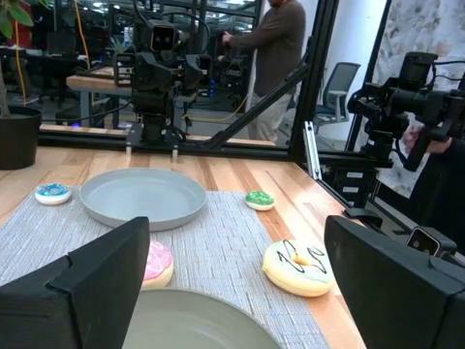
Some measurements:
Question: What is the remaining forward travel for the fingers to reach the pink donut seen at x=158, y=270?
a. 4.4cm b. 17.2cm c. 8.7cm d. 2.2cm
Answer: b

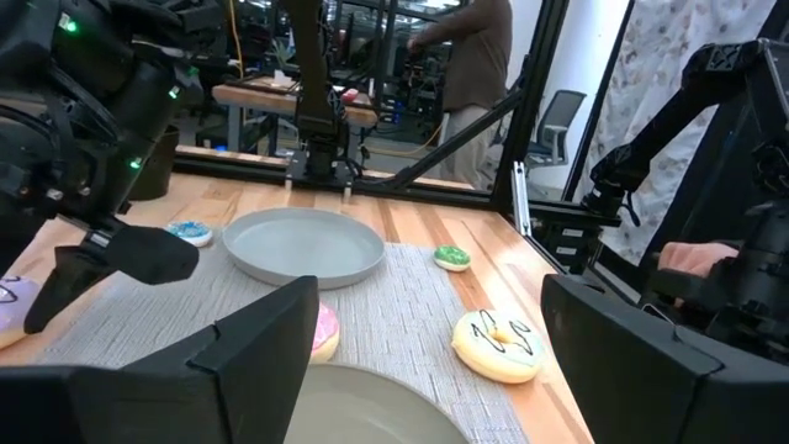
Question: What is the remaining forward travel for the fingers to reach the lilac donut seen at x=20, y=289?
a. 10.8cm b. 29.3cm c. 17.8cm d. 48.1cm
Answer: c

